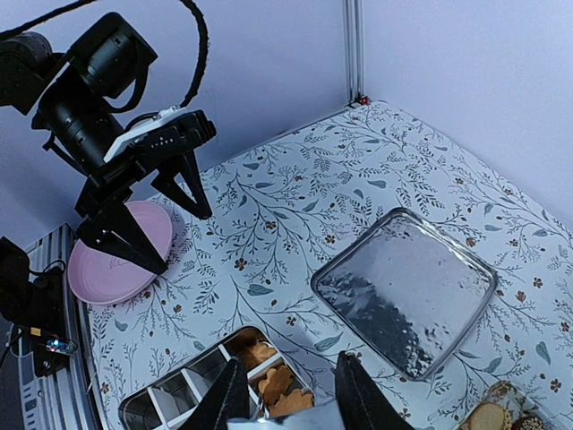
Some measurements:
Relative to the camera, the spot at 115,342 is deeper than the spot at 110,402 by 5.8 centimetres.
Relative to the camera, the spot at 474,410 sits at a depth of 21.9 centimetres.
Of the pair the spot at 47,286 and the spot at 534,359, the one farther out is the spot at 47,286.
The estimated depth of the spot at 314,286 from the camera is 36.6 centimetres.
